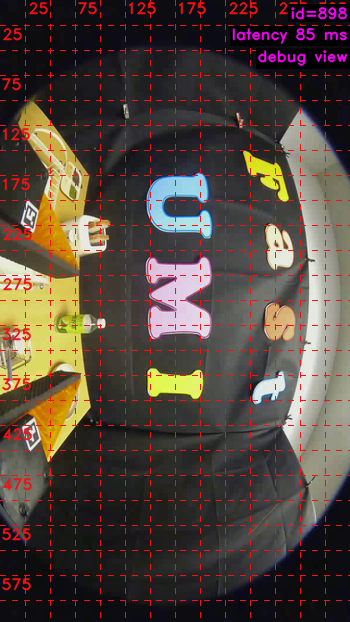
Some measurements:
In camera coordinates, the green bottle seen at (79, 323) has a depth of 20 inches.
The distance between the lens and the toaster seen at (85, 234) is 18 inches.
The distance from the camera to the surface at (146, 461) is 30 inches.
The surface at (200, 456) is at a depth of 31 inches.
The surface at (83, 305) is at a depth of 30 inches.
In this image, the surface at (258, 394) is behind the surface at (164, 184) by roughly 7 inches.
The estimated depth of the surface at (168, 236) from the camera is 29 inches.
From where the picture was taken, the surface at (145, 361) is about 32 inches away.
